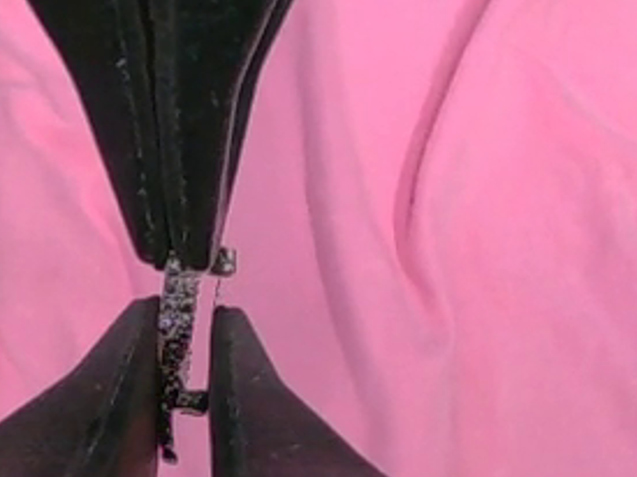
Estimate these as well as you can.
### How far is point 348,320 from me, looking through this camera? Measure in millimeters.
362 mm

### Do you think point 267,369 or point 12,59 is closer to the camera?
point 267,369

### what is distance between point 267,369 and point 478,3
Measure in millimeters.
336 mm

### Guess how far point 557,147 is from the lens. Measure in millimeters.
400 mm

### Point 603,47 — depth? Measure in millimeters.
420 mm

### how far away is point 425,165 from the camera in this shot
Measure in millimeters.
382 mm

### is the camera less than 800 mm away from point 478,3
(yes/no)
yes

